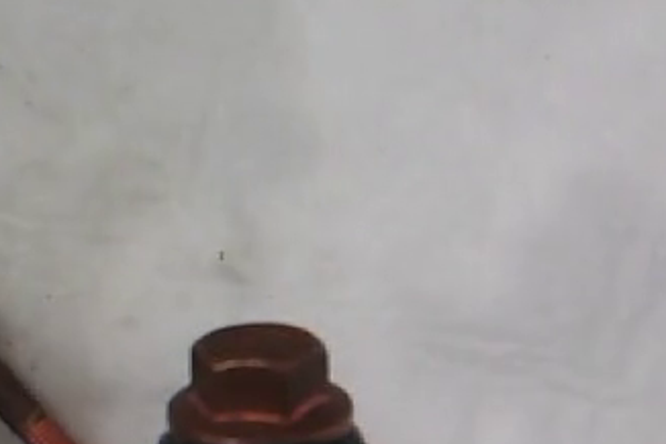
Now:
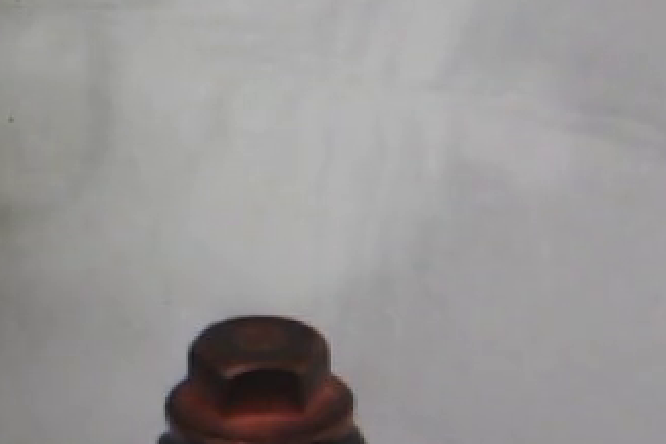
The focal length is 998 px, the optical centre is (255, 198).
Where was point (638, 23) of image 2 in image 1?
out of view
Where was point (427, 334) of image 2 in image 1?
out of view
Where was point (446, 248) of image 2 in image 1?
out of view
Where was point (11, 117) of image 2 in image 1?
hidden
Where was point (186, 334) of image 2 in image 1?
out of view
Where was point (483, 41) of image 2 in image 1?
out of view
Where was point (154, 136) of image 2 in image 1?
out of view
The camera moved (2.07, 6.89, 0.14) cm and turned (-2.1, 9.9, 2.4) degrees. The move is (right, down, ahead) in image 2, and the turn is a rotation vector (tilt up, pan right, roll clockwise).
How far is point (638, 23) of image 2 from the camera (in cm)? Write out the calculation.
Match in image 1: out of view, so can't triangulate
Depth by eye ≈ 26.4 cm
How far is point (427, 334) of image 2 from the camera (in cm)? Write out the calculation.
Match in image 1: out of view, so can't triangulate
Depth by eye ≈ 25.0 cm
